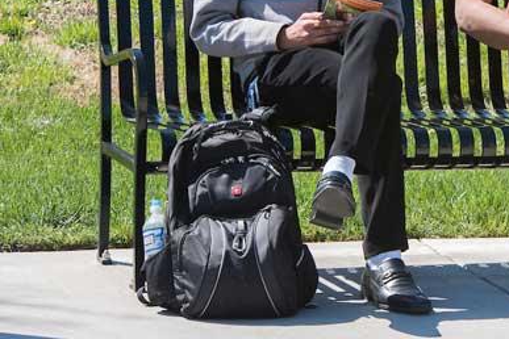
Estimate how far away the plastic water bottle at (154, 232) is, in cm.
975.8
